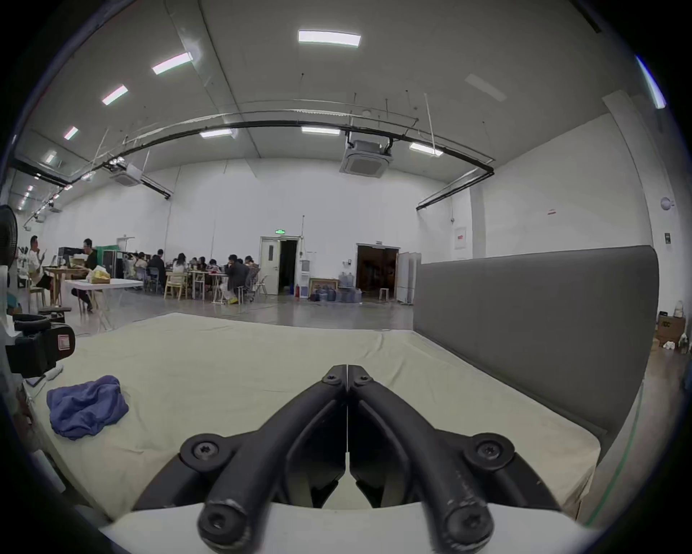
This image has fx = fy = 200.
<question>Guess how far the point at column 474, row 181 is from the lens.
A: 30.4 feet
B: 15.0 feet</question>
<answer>B</answer>
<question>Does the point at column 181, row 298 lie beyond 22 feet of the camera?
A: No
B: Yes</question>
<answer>A</answer>
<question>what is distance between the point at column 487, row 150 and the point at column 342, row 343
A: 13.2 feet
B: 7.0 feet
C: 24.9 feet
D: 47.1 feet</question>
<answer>C</answer>
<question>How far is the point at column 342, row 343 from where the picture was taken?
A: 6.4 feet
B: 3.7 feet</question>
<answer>B</answer>
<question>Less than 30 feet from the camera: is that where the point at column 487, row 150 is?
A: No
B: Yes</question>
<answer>B</answer>
